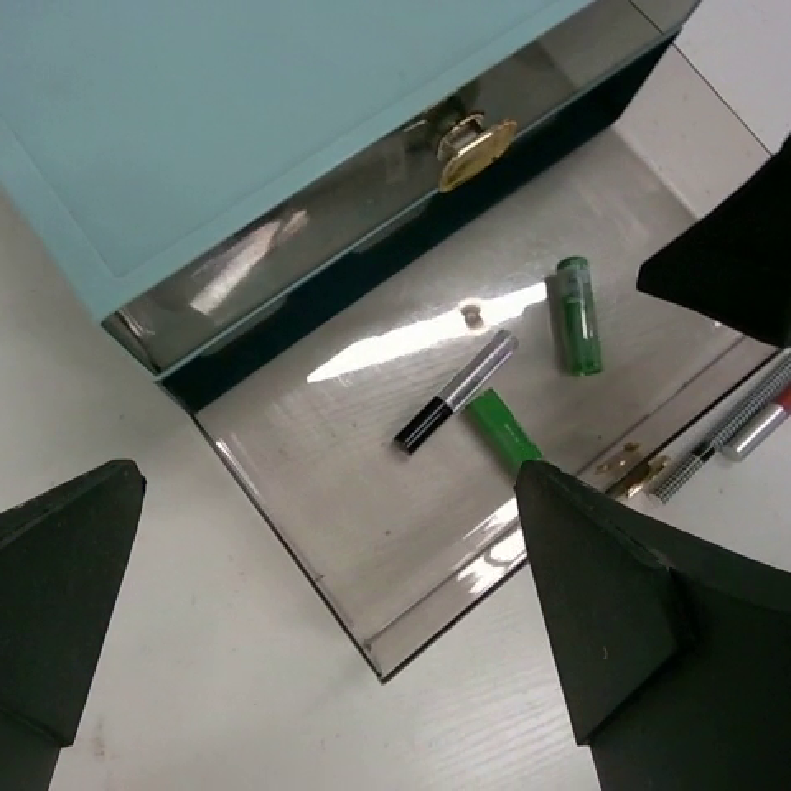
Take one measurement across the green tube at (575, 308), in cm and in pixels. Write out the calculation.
Real size: about 7.0 cm
Endpoints: (568, 259), (585, 375)
Size in pixels = sqrt((585 - 568)^2 + (375 - 259)^2) = 117 px
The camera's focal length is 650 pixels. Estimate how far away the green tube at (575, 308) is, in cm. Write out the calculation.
Depth = focal length * real size / size in pixels = 650 * 7.0 / 117 = 38.9 cm
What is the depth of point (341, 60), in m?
0.23
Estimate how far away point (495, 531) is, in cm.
35.7
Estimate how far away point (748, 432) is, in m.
0.37
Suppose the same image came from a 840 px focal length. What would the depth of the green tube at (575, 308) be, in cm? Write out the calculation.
Depth = focal length * real size / size in pixels = 840 * 7.0 / 117 = 50.3 cm
